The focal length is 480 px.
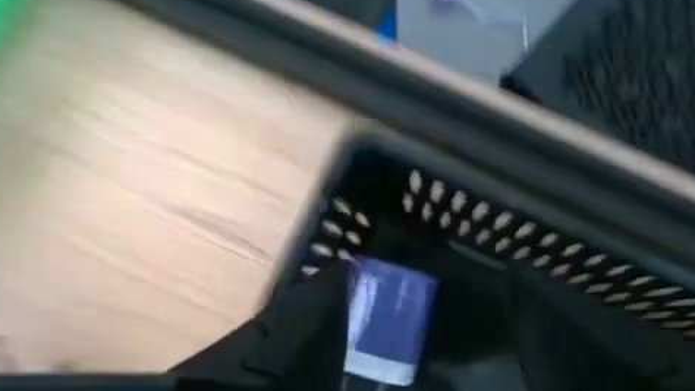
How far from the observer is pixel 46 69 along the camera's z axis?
0.20 meters

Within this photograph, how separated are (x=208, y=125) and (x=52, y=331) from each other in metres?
0.10

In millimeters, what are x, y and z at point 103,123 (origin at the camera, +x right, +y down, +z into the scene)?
(-97, -29, 197)

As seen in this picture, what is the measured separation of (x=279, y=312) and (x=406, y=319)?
66mm

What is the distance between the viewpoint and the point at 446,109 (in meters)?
0.16

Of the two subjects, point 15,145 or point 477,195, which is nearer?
point 477,195

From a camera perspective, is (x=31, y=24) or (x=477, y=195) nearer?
(x=477, y=195)

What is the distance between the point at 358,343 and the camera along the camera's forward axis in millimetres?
132

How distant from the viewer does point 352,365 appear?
0.439 ft

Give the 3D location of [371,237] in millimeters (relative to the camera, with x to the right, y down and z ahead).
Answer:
(9, 15, 172)

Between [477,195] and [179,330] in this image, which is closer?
[477,195]

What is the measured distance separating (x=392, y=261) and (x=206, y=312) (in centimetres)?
7.3

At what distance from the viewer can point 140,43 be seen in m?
0.20

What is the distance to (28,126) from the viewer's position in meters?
0.20

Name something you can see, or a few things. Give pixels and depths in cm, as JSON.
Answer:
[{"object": "small blue plug-in charger", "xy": [389, 319], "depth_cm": 13.5}]

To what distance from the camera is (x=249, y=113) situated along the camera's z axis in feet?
0.63

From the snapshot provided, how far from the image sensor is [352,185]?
5.23 inches

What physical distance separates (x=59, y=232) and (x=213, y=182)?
0.208 ft
